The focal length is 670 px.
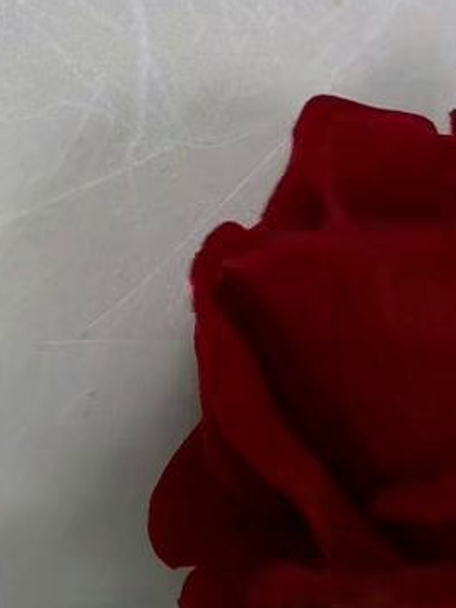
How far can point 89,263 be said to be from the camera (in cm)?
10.3

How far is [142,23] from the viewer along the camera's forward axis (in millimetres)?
100

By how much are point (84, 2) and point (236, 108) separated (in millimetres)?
27

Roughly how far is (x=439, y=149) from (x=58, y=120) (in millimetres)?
55

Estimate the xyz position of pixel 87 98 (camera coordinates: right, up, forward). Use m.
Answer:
(-0.021, 0.030, 0.100)

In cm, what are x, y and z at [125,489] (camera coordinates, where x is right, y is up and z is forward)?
(-1.7, -3.1, 10.8)

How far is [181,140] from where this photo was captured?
0.10 meters

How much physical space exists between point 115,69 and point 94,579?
8.2 cm

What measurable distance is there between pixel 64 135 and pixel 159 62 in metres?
0.02

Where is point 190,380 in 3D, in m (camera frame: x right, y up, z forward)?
(-0.006, -0.012, 0.108)

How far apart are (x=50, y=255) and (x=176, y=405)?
0.03m

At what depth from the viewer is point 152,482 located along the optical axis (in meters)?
0.11

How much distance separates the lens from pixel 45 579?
108 mm

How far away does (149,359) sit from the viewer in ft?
0.35

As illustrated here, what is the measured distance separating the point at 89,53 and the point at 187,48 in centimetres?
1.4

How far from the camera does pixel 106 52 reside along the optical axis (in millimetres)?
100

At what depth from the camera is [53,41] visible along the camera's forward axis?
98 mm

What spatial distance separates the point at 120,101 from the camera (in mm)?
101
